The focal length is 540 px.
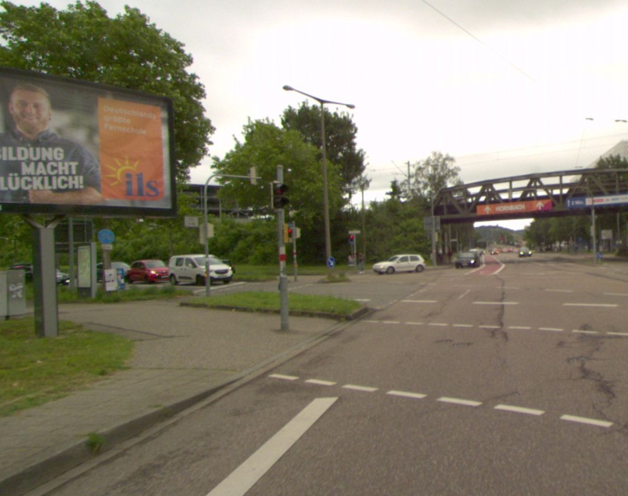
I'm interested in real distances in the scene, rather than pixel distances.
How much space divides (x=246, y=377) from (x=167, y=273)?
3289cm

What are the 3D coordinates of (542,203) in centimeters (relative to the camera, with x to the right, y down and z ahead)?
(2223, -445, 4967)

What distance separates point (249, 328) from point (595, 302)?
357 inches

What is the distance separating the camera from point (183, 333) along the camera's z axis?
13.5 metres

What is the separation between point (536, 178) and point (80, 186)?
151 ft

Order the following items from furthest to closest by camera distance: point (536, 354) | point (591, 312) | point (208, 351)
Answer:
point (591, 312) > point (208, 351) > point (536, 354)

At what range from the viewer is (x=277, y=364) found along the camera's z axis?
944 cm

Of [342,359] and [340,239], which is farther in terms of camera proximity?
[340,239]

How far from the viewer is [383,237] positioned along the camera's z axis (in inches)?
2278

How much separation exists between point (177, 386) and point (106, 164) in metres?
7.28

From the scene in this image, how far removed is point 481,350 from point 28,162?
32.0 ft

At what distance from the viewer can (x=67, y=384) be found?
8228 mm

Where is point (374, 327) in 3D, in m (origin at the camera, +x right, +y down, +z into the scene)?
(1.48, 1.86, 12.88)

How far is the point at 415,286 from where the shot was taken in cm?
2531

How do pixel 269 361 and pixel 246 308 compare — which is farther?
pixel 246 308

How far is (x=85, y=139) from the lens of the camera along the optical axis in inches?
539

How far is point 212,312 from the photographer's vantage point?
18155 mm

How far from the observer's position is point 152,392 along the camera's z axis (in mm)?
7919

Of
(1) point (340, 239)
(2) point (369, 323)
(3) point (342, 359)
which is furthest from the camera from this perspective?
(1) point (340, 239)

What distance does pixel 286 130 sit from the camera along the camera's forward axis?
50.1 m

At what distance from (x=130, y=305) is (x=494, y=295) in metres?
13.9

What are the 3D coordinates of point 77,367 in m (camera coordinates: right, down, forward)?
(-3.21, 1.78, 9.62)

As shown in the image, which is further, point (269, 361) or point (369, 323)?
point (369, 323)
